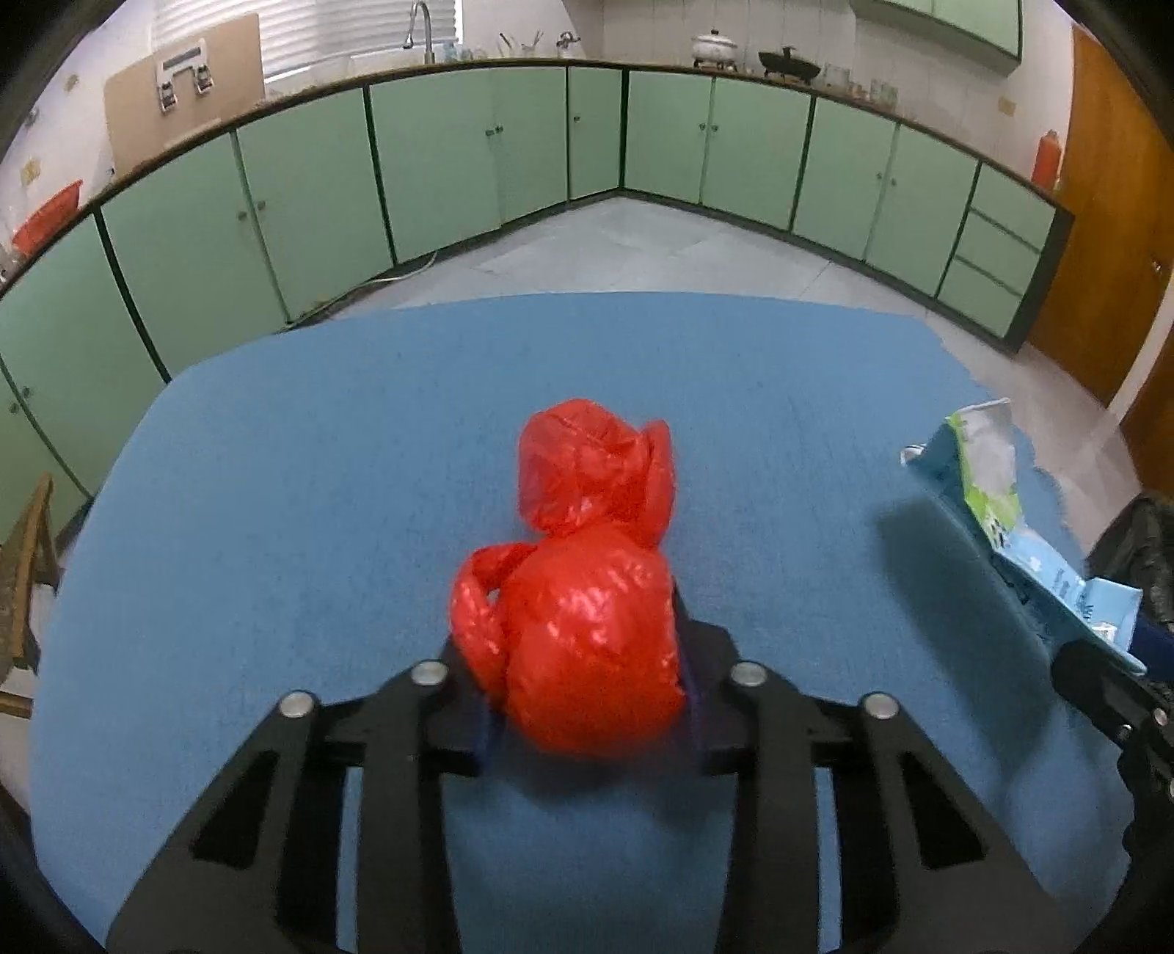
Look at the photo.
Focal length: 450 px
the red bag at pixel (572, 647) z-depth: 7.8 cm.
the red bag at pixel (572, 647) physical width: 4.6 cm.
